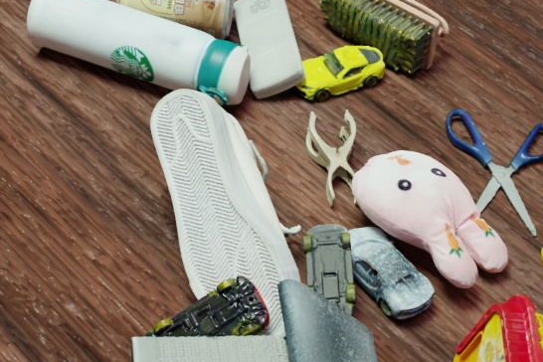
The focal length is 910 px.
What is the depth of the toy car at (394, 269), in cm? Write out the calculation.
Edge pixels: (348, 230), (424, 310)
True span ~ 9.9 cm
Apparent span = sqrt((424 - 348)**2 + (310 - 230)**2) = 110 px
Distance from the camera = focal length * true span / apparent span = 910 * 9.9 / 110 = 81.9 cm
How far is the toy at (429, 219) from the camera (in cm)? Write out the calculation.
Edge pixels: (366, 161), (504, 268)
True span ~ 16.0 cm
Apparent span = sqrt((504 - 366)**2 + (268 - 161)**2) = 175 px
Distance from the camera = focal length * true span / apparent span = 910 * 16.0 / 175 = 83.2 cm
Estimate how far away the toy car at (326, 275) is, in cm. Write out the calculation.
Edge pixels: (337, 224), (347, 313)
True span ~ 7.7 cm
Apparent span = sqrt((347 - 337)**2 + (313 - 224)**2) = 90 px
Distance from the camera = focal length * true span / apparent span = 910 * 7.7 / 90 = 77.9 cm
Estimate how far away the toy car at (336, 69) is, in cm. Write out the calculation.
Edge pixels: (296, 85), (383, 60)
True span ~ 9.5 cm
Apparent span = sqrt((383 - 296)**2 + (85 - 60)**2) = 91 px
Distance from the camera = focal length * true span / apparent span = 910 * 9.5 / 91 = 95.0 cm
